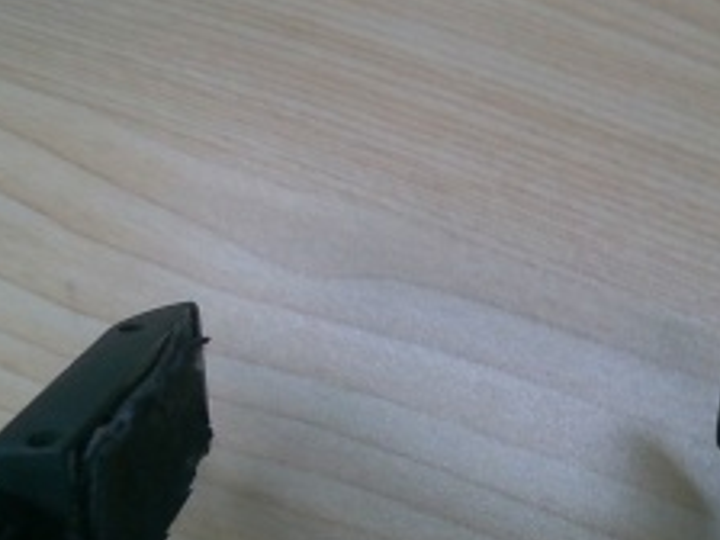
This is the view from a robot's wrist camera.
The scene depth at the surface at column 120, row 114 is 6 inches.
The distance from the camera to the surface at column 107, row 268 is 5 inches.
Measured from the camera, the surface at column 602, row 191 is 5 inches away.
The camera's distance to the surface at column 586, row 72 comes out to 6 inches.
From the viewpoint of this photo, the surface at column 470, row 123 is 6 inches away.
The picture puts the surface at column 666, row 94 at a depth of 6 inches.
